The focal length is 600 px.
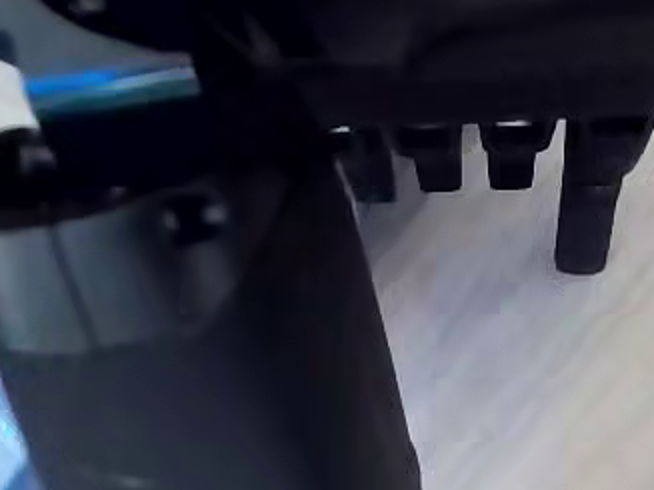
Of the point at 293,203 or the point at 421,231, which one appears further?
the point at 421,231

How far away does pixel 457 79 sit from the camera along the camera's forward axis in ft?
0.192

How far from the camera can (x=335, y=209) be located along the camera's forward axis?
6.8 cm

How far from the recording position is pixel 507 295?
170 mm

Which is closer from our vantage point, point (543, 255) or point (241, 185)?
point (241, 185)

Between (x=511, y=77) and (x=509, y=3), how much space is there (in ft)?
0.042

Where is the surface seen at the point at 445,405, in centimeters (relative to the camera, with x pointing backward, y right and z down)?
(-17.5, 3.5, 4.8)

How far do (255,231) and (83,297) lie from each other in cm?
1.5

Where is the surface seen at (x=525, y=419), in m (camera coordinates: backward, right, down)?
(-0.156, 0.054, 0.048)

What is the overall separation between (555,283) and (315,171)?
0.120 m

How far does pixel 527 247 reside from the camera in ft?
0.555

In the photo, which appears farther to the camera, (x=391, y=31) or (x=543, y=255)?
(x=543, y=255)

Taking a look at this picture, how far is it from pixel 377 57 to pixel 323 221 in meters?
0.018

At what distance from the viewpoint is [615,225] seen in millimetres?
159

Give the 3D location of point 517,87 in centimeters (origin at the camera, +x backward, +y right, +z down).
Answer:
(-6.0, 1.9, -1.6)

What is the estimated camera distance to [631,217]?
15.7 centimetres

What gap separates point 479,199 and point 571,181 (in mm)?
55

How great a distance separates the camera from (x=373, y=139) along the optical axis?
123 mm

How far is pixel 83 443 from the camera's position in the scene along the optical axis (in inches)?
2.33

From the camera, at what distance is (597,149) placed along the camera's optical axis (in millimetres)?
109
